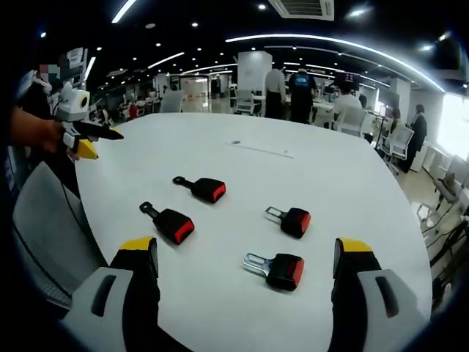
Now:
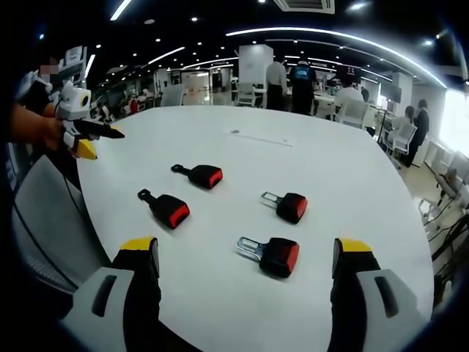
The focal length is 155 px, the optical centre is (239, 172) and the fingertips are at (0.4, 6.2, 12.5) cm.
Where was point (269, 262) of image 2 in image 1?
[275, 277]
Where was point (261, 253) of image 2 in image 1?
[268, 268]
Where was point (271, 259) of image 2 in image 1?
[278, 274]
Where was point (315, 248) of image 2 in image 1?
[319, 261]
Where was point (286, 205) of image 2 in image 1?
[290, 221]
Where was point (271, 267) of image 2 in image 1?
[277, 282]
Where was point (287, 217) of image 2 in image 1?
[291, 232]
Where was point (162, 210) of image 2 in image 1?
[166, 225]
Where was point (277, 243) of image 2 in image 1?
[283, 259]
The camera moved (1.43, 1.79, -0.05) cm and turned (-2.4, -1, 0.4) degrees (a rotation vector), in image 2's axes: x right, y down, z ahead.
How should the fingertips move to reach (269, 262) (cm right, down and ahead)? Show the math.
In image 1: (275, 277)
Lens distortion: too large to triangulate
Depth by eye ~ 17.8 cm
Right of the camera ~ 3.9 cm
Down from the camera ~ 11.9 cm
Offset = (right, down, depth) - fingertips = (3.9, 11.9, 17.8) - (0.4, 6.2, 12.5) = (3.5, 5.7, 5.3) cm
Between the fingers? no
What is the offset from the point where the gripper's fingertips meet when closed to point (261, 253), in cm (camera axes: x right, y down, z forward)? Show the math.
In image 1: (268, 268)
Lens distortion: too large to triangulate
Depth by eye ~ 20.3 cm
Right of the camera ~ 3.3 cm
Down from the camera ~ 11.8 cm
Offset = (right, down, depth) - fingertips = (3.3, 11.8, 20.3) - (0.4, 6.2, 12.5) = (2.9, 5.6, 7.8) cm
Between the fingers? no
